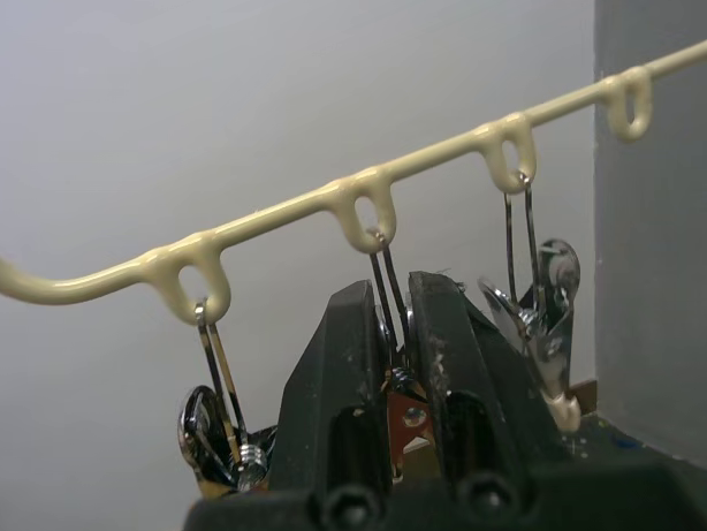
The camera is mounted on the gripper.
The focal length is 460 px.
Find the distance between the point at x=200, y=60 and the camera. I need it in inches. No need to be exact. 27 in
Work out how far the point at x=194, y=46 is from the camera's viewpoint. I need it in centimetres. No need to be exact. 68 cm
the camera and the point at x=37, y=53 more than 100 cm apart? no
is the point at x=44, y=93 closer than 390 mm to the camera no
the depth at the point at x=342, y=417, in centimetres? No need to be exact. 7 cm
